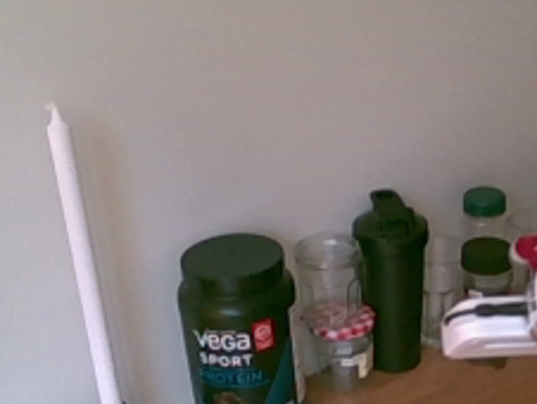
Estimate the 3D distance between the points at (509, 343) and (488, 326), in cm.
4.3
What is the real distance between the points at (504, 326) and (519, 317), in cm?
1.4
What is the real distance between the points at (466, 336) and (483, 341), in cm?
1.6
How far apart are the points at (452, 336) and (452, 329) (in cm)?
0.6
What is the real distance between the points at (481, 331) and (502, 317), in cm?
2.1
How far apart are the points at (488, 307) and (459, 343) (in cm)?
4.5
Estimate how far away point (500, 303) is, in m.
0.771
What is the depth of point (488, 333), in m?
0.763
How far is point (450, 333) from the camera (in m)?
0.792
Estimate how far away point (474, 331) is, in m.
0.764
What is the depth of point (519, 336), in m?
0.770
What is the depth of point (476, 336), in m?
0.764
